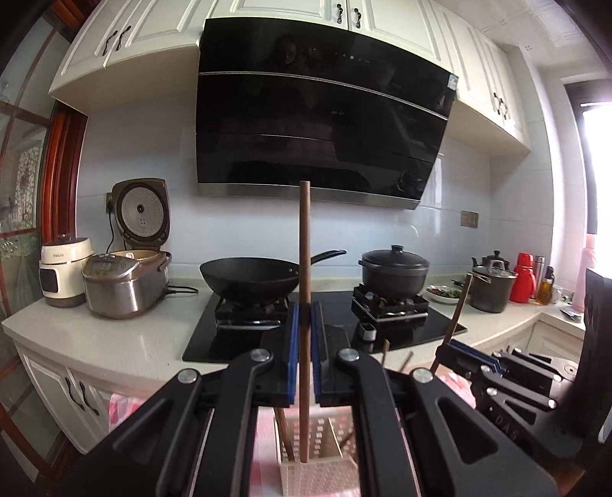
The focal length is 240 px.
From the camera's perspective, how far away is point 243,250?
0.93 metres

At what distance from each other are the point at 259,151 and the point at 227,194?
19.8 cm

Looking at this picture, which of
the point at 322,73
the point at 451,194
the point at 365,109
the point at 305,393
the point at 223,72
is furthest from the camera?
the point at 451,194

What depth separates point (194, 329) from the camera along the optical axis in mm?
565

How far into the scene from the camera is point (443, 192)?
108.5cm

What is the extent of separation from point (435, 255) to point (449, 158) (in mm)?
551

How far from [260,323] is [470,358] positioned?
1.816 feet

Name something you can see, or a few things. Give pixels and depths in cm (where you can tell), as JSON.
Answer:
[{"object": "upright brown chopstick", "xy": [305, 245], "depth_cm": 12.4}, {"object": "white perforated basket", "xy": [319, 476]}]

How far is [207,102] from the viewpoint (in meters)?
0.58

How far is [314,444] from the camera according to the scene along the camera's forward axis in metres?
0.27

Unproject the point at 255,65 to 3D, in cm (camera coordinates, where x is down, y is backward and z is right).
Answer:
(-55.2, -52.8, -14.6)

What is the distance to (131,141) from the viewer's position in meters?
0.74

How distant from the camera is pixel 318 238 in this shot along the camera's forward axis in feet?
3.24

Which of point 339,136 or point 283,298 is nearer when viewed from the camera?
point 283,298

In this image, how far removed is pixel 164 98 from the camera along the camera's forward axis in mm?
734

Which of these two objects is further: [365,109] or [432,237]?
[432,237]

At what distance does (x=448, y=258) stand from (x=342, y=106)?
0.99 metres

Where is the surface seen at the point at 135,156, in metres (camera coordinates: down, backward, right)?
(-0.409, -0.764, -0.729)
